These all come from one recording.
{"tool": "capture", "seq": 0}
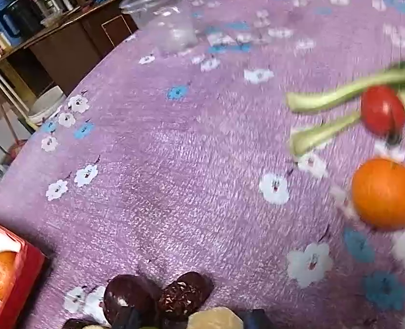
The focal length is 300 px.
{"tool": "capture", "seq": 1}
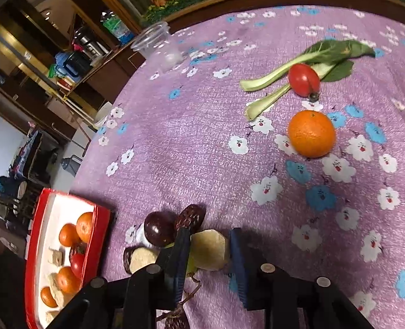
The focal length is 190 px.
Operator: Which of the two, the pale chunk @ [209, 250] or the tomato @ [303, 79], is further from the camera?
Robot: the tomato
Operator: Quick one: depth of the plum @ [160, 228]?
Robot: about 13.2 centimeters
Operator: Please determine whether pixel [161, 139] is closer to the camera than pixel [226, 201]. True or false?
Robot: false
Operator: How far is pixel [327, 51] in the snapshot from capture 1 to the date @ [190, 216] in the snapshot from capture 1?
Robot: about 23.4 centimeters
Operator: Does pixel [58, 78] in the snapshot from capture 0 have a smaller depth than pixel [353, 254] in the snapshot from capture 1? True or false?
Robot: false
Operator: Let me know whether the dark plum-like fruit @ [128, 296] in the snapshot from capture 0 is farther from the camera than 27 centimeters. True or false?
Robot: false
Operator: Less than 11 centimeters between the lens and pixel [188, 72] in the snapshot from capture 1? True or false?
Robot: false
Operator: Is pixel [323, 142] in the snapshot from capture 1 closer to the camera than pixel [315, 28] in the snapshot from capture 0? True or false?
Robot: true
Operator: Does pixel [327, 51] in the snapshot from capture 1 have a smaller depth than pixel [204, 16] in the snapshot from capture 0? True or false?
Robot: true
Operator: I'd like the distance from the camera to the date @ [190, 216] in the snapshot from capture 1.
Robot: about 13.5 centimeters
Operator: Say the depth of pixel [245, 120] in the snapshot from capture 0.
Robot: about 21.6 centimeters
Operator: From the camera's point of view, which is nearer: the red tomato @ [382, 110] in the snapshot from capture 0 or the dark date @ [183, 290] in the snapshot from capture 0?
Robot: the dark date
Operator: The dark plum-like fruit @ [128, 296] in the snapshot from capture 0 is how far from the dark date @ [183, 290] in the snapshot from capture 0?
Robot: about 2.6 centimeters
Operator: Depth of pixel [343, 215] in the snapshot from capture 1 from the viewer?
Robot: about 9.6 centimeters
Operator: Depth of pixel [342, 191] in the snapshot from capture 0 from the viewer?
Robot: about 15.2 centimeters
